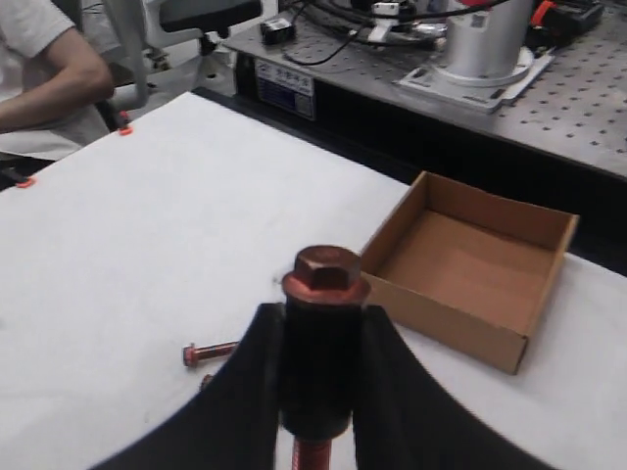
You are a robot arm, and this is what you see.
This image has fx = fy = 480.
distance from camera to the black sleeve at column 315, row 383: 106mm
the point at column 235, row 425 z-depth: 70mm
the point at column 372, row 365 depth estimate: 90mm
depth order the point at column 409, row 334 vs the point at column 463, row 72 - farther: The point at column 463, row 72
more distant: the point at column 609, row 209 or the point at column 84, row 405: The point at column 609, row 209
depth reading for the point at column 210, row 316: 419mm
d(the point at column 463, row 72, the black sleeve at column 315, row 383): 515mm
